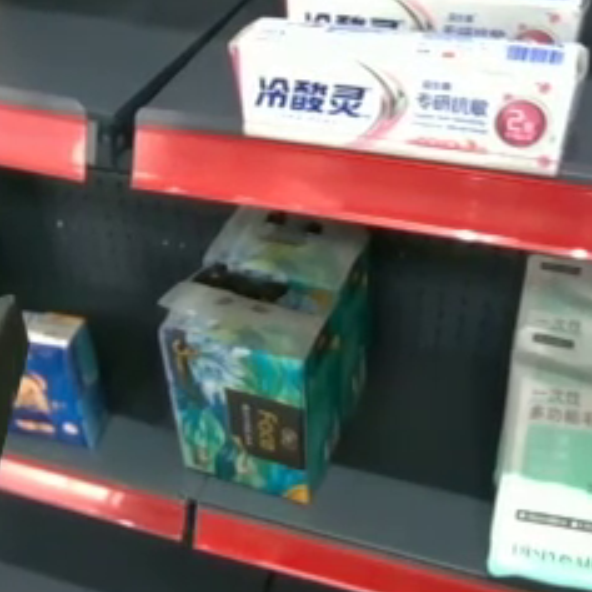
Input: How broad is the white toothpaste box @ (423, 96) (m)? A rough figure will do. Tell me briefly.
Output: The white toothpaste box @ (423, 96) has a width of 0.06 m.
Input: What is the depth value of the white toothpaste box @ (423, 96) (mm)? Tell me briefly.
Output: In this image, the depth of the white toothpaste box @ (423, 96) is roughly 454 mm.
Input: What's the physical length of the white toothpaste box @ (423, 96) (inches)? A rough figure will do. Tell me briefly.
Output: The actual length of the white toothpaste box @ (423, 96) is close to 7 in.
